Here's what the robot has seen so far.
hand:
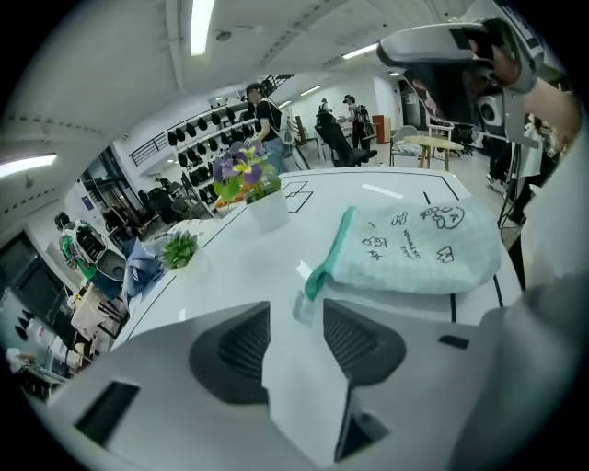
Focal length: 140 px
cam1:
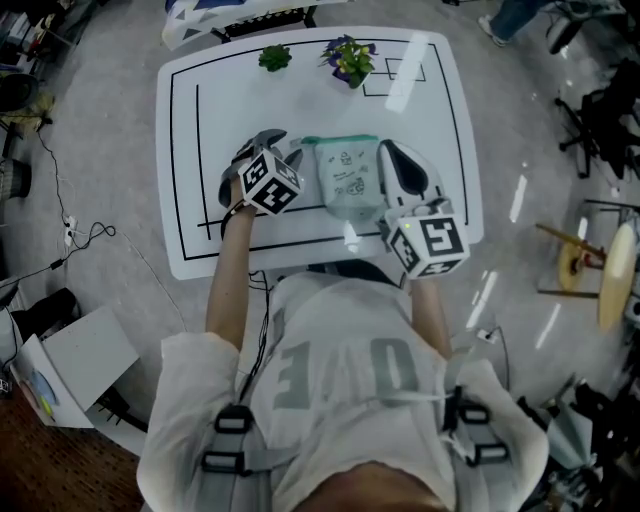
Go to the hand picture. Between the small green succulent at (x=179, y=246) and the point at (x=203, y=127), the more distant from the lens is the point at (x=203, y=127).
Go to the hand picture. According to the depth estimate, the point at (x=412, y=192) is 23.4 centimetres from the camera.
